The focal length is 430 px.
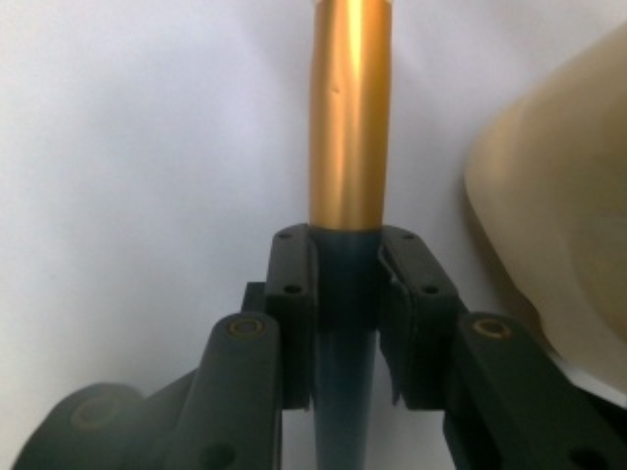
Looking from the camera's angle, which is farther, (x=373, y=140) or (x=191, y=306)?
(x=191, y=306)

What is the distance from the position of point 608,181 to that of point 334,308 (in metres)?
0.052

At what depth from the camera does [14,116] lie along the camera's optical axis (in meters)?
0.137

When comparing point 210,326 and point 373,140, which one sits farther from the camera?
point 210,326

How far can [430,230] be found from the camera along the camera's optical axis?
0.441 feet

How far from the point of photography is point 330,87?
0.073m

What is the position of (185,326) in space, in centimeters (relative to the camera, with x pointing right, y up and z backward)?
(-4.2, -3.0, -13.6)

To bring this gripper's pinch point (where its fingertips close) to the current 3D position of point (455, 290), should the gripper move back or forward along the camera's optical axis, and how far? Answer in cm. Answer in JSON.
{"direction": "back", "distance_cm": 3.7}

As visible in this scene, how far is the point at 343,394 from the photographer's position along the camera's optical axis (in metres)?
0.090

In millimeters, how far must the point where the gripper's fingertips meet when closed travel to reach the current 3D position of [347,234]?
33

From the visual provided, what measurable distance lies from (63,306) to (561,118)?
14.7 cm

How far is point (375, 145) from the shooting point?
0.076 metres

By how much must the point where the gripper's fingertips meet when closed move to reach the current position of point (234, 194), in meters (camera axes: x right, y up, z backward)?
(-0.032, 0.021, -0.023)

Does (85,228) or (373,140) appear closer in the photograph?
(373,140)

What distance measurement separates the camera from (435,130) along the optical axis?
0.440 ft

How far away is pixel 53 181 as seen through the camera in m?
0.137

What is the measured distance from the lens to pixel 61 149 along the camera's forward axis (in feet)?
0.449

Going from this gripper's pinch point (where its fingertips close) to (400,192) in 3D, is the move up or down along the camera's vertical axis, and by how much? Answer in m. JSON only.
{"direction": "up", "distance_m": 0.022}

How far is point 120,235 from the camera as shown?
0.137 metres

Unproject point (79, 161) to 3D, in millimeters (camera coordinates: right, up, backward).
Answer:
(-77, 24, -137)

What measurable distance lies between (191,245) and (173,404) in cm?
7.7

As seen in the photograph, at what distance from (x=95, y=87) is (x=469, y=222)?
0.128 m

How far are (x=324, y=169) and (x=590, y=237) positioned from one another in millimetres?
49

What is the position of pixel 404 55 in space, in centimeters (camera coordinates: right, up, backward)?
(2.9, 5.7, -13.4)

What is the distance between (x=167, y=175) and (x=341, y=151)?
0.264 ft
